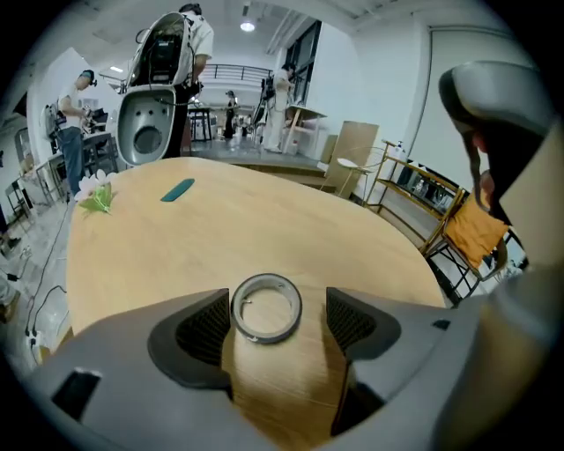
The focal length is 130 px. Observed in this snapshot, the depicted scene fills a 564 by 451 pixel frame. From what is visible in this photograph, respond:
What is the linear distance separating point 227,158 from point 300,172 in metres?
1.01

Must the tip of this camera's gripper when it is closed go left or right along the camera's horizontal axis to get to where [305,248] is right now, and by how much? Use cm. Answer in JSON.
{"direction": "right", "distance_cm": 2.6}

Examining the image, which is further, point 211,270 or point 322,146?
point 322,146

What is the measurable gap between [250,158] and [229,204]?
1736 millimetres

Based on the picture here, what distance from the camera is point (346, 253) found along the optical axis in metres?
0.18

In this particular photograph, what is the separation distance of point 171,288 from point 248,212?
0.511 ft

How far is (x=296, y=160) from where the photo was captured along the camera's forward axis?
6.476 feet

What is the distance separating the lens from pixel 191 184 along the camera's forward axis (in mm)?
279

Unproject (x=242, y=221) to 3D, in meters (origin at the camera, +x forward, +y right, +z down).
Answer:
(0.202, -0.058, -0.006)

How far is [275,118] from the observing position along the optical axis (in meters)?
1.78

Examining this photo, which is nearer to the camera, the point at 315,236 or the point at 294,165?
the point at 315,236

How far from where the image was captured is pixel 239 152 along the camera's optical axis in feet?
5.81

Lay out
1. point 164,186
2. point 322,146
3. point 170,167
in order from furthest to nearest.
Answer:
point 322,146 → point 170,167 → point 164,186

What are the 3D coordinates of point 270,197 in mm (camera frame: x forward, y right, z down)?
(282, -20, -59)

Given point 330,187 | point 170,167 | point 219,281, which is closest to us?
point 219,281

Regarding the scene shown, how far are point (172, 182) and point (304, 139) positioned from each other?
2558 millimetres

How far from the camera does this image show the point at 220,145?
2.17 m

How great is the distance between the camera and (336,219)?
0.25 metres

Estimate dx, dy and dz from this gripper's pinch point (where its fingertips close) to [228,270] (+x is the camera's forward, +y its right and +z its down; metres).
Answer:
(0.022, -0.063, -0.005)

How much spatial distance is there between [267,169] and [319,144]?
1.11 meters

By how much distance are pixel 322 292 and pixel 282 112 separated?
8.001ft

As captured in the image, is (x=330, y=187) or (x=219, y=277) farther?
(x=330, y=187)

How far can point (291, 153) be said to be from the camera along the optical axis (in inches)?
84.70

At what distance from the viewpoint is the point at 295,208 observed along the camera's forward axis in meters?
0.26

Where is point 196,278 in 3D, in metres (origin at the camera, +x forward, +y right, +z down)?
(0.117, -0.084, 0.054)

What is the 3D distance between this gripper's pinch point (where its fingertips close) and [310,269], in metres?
0.05
